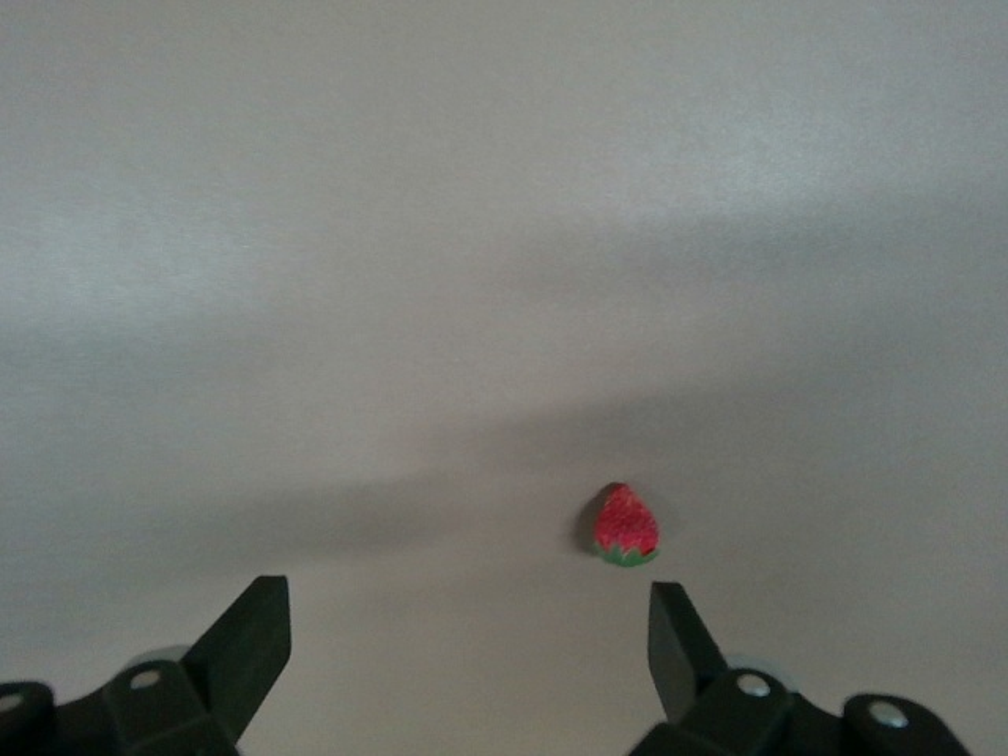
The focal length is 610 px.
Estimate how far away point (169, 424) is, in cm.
26.7
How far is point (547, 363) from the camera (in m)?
0.279
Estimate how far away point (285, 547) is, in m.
0.284
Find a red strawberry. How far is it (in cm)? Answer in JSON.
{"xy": [624, 526], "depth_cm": 27.6}
